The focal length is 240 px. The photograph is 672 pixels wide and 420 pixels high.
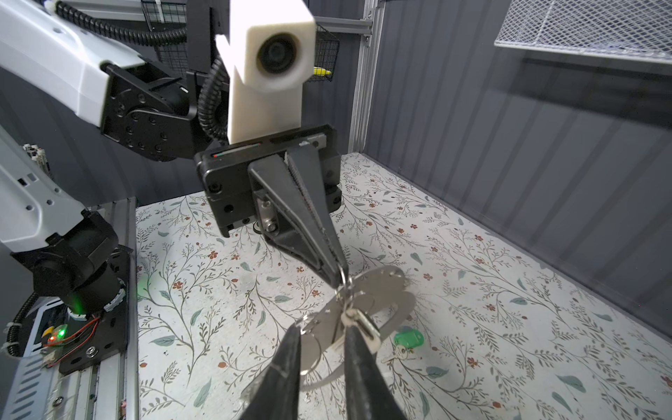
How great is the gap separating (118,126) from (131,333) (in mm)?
306

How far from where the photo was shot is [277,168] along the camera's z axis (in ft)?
0.47

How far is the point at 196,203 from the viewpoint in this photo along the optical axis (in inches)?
23.88

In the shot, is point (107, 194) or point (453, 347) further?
point (107, 194)

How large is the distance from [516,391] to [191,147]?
483mm

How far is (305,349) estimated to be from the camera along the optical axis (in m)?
0.12

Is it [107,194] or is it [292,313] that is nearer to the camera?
[292,313]

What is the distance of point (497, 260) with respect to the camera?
500mm

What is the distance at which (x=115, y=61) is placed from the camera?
0.20 metres

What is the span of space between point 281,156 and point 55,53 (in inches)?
7.91

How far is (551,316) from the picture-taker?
0.41 metres

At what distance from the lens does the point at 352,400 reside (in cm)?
6.8

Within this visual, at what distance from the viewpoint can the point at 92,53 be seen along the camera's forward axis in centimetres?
18.6

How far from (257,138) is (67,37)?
0.576 feet

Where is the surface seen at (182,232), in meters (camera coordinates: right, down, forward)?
(-0.312, 0.059, 0.522)

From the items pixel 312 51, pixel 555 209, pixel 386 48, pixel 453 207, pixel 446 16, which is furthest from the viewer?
pixel 386 48

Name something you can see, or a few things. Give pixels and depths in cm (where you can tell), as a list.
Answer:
- green tag (408, 340): 35.9 cm
- flowery table (509, 319): 39.7 cm
- grey keyring (390, 287)

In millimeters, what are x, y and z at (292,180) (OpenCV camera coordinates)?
(-19, -13, 141)
